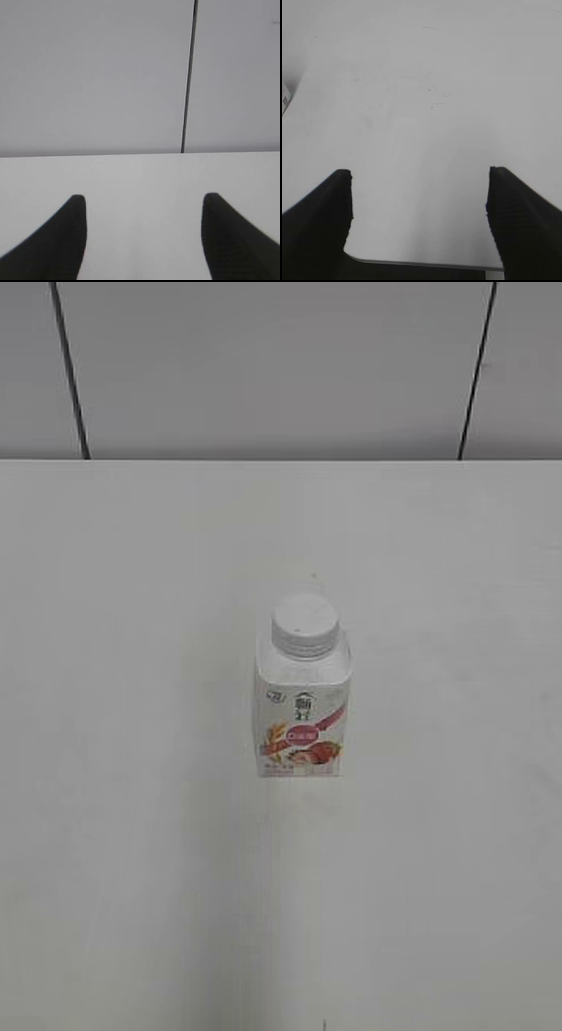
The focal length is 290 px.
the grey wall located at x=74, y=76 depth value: 487 mm.
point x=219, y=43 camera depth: 468 mm.
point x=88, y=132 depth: 543 mm.
